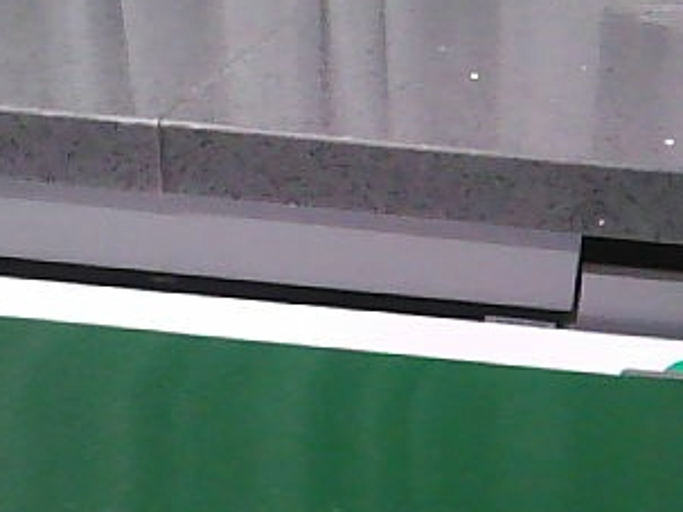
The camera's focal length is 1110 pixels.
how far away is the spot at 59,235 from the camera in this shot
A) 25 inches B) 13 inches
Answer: A
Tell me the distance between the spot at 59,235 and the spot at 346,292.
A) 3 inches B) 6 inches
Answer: B
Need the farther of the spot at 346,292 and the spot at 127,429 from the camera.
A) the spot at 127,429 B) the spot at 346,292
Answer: B
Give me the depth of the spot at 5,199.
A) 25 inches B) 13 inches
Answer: A
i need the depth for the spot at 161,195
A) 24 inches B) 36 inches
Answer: A
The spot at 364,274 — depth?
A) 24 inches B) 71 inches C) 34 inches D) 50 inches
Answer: A
